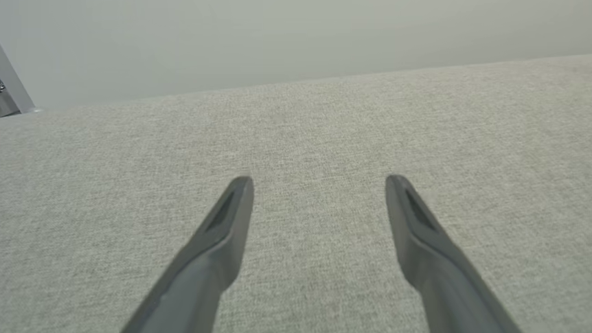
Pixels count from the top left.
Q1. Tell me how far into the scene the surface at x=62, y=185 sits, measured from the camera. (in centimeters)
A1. 20 centimeters

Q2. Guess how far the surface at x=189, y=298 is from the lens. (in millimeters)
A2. 67 millimeters

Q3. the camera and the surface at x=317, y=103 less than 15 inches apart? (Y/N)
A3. Y

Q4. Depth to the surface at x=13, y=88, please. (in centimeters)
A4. 53 centimeters

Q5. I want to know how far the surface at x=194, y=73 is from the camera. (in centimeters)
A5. 54 centimeters

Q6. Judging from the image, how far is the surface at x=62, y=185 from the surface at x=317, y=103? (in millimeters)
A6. 183 millimeters

